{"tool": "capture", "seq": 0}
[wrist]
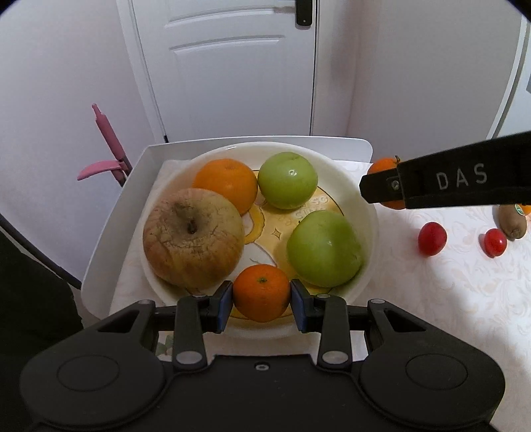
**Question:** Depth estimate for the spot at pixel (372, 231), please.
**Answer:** The spot at pixel (372, 231) sits 186 mm from the camera.

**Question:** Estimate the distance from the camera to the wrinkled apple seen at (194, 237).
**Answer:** In this image, the depth of the wrinkled apple seen at (194, 237) is roughly 150 mm.

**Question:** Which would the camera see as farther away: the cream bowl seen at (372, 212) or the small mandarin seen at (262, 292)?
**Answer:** Looking at the cream bowl seen at (372, 212) and the small mandarin seen at (262, 292), the one further back is the cream bowl.

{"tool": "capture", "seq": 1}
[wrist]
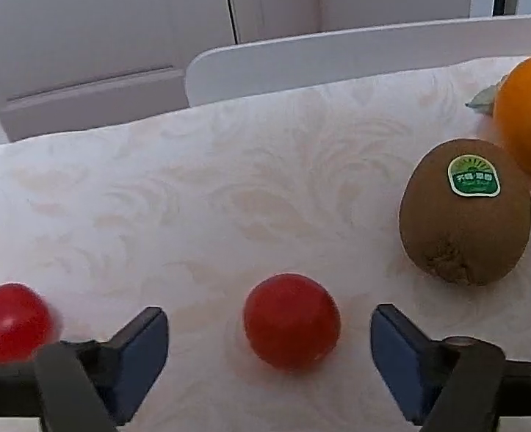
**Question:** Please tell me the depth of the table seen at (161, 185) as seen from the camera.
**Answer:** The table seen at (161, 185) appears at a camera distance of 247 mm.

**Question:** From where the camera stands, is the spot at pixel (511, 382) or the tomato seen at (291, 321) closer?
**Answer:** Weighing the spot at pixel (511, 382) against the tomato seen at (291, 321) for camera distance, the nearer is the spot at pixel (511, 382).

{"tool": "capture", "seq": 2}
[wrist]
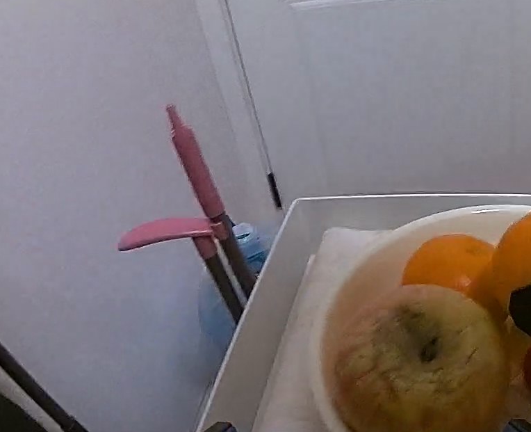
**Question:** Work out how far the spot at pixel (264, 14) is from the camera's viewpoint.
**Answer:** The camera is separated from the spot at pixel (264, 14) by 1153 mm.

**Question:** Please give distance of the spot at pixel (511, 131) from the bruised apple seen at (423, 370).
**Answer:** Taking depth into account, the spot at pixel (511, 131) and the bruised apple seen at (423, 370) are 1117 mm apart.

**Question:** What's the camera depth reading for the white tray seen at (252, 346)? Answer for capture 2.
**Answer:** The white tray seen at (252, 346) appears at a camera distance of 255 mm.

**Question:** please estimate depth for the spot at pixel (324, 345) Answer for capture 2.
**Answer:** The distance from the camera to the spot at pixel (324, 345) comes out to 238 mm.

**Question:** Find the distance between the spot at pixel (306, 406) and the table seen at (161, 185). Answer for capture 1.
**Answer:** The distance of the spot at pixel (306, 406) from the table seen at (161, 185) is about 122 mm.

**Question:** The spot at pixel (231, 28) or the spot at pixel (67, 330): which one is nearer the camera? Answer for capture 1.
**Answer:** The spot at pixel (231, 28) and the spot at pixel (67, 330) differ in depth, and the closer of them is the spot at pixel (67, 330).

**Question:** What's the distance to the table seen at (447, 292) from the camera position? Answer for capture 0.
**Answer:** The camera is separated from the table seen at (447, 292) by 179 mm.

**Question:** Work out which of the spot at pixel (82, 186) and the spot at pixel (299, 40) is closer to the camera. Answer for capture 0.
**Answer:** For the spot at pixel (82, 186) versus the spot at pixel (299, 40), closer to the camera is the spot at pixel (82, 186).

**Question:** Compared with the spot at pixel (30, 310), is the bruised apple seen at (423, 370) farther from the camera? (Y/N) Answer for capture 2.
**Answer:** N

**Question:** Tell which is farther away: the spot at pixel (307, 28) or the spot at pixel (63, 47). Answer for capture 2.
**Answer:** Between the spot at pixel (307, 28) and the spot at pixel (63, 47), the more distant from the lens is the spot at pixel (307, 28).

